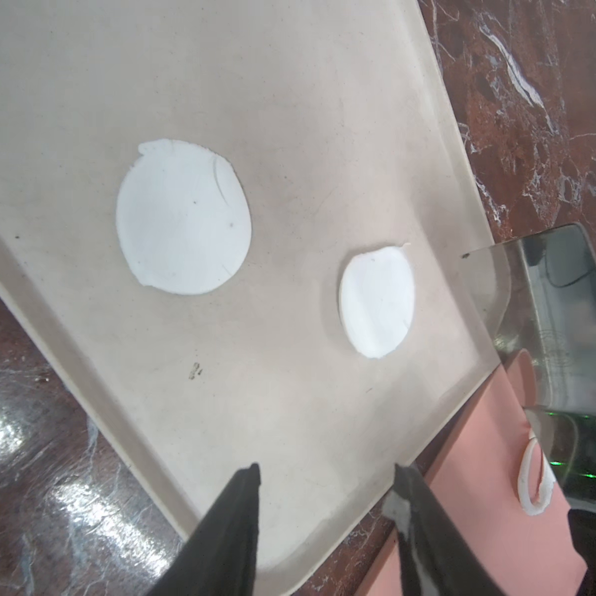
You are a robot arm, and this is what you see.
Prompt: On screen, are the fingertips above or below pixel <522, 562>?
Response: Above.

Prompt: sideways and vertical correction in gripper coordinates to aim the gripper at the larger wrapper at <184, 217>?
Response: Left by 2.6 inches; up by 1.9 inches.

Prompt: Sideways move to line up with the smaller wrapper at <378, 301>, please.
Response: Right by 1.4 inches.

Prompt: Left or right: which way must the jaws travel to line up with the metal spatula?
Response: Right.

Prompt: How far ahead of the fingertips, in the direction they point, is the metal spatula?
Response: ~3.1 inches.

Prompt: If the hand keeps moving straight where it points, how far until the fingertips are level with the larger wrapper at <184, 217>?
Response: ~3.8 inches.

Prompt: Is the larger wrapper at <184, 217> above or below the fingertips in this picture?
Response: Above.

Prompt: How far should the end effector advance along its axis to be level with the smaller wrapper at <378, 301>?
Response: ~5.2 inches.

